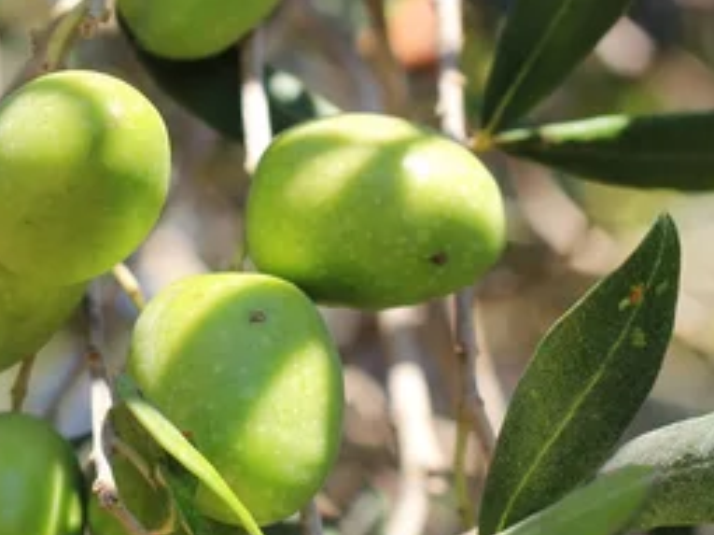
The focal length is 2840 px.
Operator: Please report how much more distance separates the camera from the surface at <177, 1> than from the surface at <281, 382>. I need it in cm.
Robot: 5 centimeters.
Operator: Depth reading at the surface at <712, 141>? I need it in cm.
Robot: 32 centimeters.
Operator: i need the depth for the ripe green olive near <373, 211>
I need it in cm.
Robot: 28 centimeters.
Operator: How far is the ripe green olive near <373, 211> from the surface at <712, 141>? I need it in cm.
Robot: 6 centimeters.
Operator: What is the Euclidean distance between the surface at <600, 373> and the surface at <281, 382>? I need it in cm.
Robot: 3 centimeters.
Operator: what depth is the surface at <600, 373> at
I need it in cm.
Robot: 27 centimeters.
